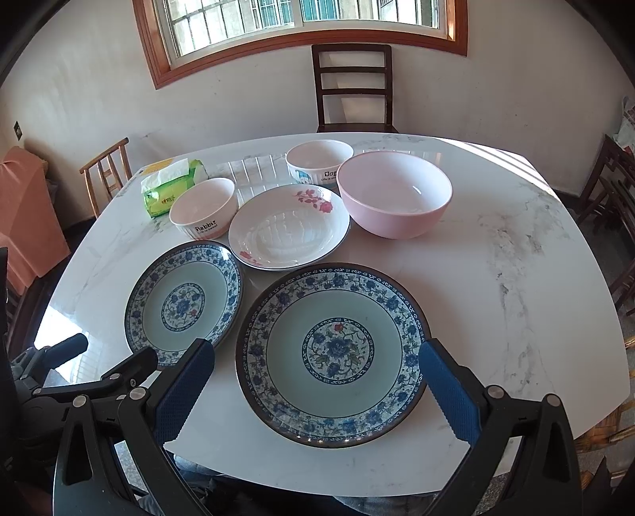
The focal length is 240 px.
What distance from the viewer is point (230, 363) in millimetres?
247

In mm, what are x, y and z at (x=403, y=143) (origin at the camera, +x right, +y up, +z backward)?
(214, 310, -513)

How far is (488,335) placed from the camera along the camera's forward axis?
8.98 inches

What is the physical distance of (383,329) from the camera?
247 millimetres

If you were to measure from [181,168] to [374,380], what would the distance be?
486mm

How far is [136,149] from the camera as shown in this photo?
3.545 feet

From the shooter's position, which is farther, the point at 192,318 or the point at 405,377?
the point at 192,318

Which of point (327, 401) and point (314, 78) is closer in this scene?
point (327, 401)

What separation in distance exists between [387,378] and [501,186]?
47.0 cm

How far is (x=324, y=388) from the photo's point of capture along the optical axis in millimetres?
219

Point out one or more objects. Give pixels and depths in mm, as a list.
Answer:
- dark chair (353,87): 881 mm
- white rose plate (290,226): 364 mm
- pink bowl (394,193): 337 mm
- table (516,278): 265 mm
- green tissue pack (171,187): 402 mm

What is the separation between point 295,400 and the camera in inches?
8.36

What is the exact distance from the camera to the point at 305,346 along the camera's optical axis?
0.248 meters

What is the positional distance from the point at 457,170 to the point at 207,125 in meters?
1.191

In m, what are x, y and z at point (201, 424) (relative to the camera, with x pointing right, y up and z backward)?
(-0.124, -0.167, -0.205)

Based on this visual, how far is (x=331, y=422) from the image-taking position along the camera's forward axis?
0.195 metres

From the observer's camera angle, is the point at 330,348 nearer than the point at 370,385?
No

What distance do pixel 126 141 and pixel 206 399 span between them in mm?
1481
